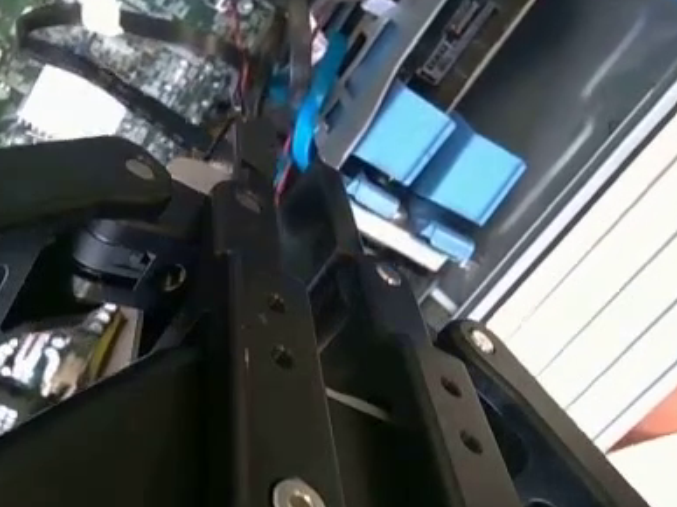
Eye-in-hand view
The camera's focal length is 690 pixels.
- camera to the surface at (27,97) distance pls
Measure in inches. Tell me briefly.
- The distance between the lens and the surface at (27,97) is 12.5 in.
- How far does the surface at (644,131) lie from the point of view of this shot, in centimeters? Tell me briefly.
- The camera is separated from the surface at (644,131) by 22.2 cm.
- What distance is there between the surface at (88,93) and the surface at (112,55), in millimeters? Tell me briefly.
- The real-world distance between the surface at (88,93) and the surface at (112,55) is approximately 22 mm.
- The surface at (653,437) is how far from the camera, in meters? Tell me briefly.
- The distance from the camera to the surface at (653,437) is 0.641 m.
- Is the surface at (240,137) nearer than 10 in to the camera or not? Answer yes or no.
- yes
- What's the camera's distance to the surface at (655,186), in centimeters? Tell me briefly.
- Measured from the camera, the surface at (655,186) is 43.7 cm away.
